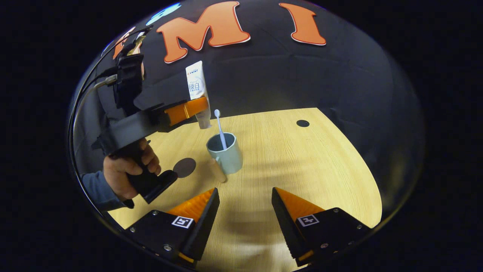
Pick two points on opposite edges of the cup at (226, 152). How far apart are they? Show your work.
Real size: about 6.3 cm
Edge pixels: (212, 157), (239, 149)
Size in the image = sqrt((239 - 212)^2 + (157 - 149)^2) = 28 px
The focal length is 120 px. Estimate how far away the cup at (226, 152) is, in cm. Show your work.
Depth = focal length * real size / size in the image = 120 * 6.3 / 28 = 27.0 cm
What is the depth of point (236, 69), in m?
0.37
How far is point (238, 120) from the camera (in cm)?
52.1
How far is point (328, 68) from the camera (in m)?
0.30
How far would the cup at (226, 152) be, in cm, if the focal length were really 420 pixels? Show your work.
Depth = focal length * real size / size in the image = 420 * 6.3 / 28 = 94.5 cm
